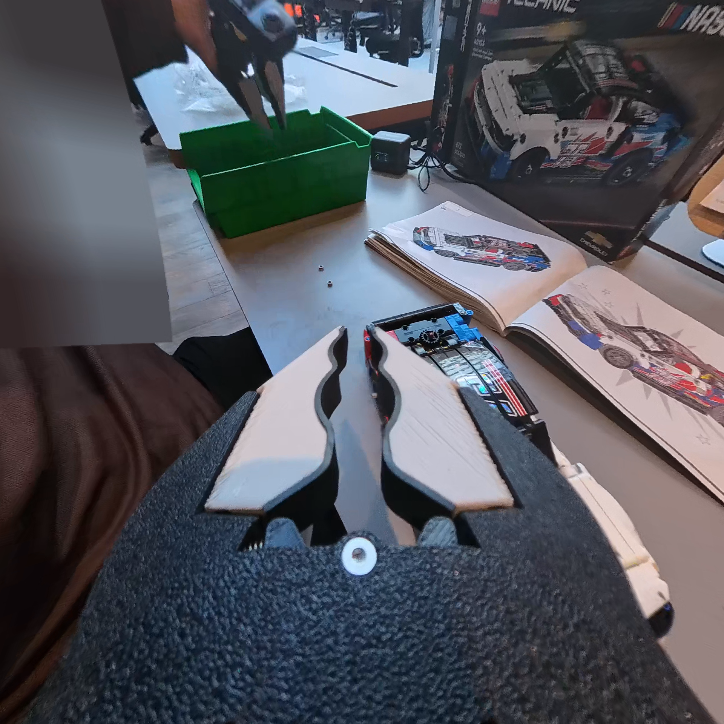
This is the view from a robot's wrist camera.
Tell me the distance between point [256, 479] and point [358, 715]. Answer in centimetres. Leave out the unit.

4.3

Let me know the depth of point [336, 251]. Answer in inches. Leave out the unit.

19.0

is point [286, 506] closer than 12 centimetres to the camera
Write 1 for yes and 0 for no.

1

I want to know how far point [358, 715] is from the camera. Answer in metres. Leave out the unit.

0.037

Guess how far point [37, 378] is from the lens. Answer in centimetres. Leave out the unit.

23.1

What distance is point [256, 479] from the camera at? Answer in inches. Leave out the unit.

2.7

